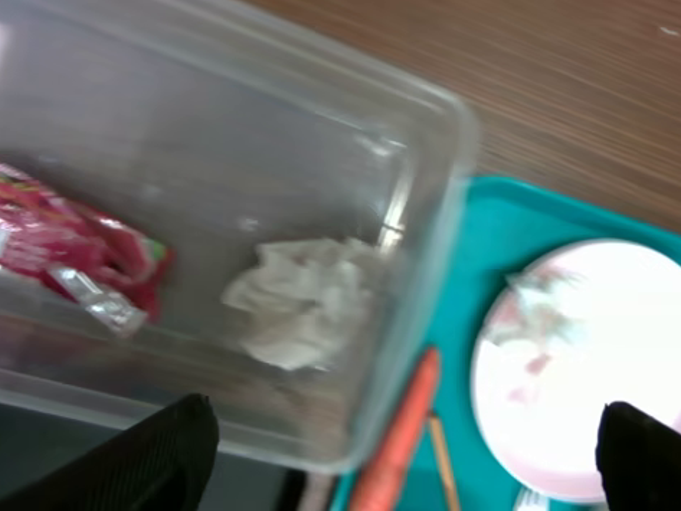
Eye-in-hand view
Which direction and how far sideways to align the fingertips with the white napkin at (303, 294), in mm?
Left by 60 mm
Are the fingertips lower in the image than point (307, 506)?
No
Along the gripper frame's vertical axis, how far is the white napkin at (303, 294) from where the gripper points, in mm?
Down by 66 mm
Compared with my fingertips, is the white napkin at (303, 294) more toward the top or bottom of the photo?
Top
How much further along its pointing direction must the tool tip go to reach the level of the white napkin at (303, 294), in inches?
6.3 in
